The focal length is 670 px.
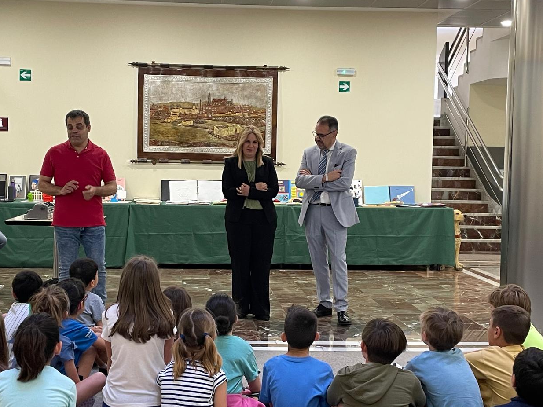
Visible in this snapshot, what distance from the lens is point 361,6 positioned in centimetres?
855

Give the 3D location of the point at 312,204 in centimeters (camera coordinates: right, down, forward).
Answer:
(33, 1, 554)

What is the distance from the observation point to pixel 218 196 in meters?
8.45

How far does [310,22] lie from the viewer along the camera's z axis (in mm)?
8707

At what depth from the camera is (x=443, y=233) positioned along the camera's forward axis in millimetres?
8251

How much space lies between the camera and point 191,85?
28.1ft

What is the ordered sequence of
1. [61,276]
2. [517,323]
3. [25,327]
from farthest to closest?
1. [61,276]
2. [517,323]
3. [25,327]

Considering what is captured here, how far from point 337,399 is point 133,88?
6421 millimetres

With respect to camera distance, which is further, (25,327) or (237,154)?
(237,154)

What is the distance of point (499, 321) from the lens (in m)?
3.05

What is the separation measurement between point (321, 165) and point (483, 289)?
279 centimetres

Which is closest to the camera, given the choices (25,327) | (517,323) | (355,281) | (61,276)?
(25,327)

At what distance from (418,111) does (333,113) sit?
1131mm

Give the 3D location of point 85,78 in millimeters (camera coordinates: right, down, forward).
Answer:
(-2355, -1590, 8408)

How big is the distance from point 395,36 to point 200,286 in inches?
169

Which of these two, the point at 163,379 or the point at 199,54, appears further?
the point at 199,54

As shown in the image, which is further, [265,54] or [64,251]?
[265,54]

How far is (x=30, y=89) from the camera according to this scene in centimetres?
832

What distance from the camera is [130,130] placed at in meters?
8.50

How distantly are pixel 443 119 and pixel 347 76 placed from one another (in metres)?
4.51

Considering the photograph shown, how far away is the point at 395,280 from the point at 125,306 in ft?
16.5

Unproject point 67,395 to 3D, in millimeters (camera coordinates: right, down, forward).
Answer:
(-726, 685, 2368)

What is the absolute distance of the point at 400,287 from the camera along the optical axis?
23.4ft
